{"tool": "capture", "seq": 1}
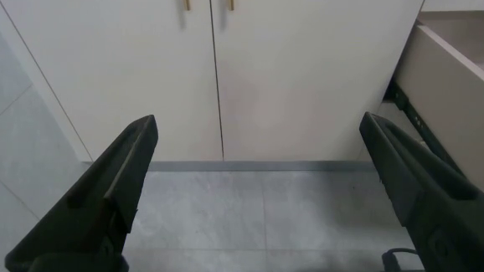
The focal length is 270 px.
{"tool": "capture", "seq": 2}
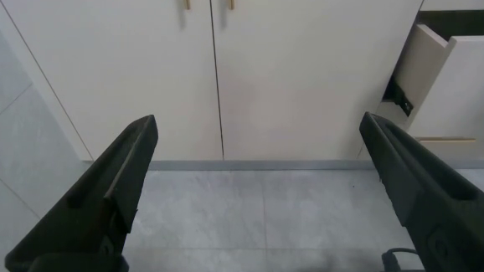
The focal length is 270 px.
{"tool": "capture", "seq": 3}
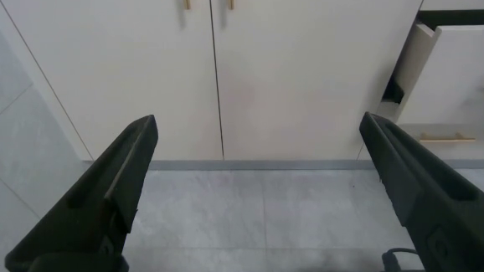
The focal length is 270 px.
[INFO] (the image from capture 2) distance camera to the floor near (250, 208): 84.5 centimetres.
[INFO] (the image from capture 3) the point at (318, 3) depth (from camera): 52.1 centimetres.
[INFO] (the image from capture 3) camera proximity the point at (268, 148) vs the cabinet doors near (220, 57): The cabinet doors near (220, 57).
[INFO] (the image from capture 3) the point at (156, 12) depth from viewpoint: 52.5 centimetres.
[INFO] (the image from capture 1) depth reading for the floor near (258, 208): 84.7 centimetres.
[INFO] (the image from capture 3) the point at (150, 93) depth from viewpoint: 65.8 centimetres.
